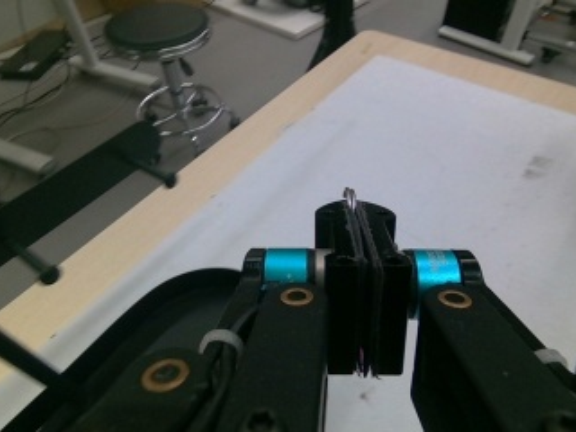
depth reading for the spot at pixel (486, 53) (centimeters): 198.2
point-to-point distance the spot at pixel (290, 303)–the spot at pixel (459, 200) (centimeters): 40.5
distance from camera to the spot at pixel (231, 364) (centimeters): 6.3
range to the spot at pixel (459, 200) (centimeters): 42.7
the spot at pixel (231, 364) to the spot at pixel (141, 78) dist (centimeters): 193.9
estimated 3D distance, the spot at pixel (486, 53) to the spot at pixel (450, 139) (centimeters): 186.5
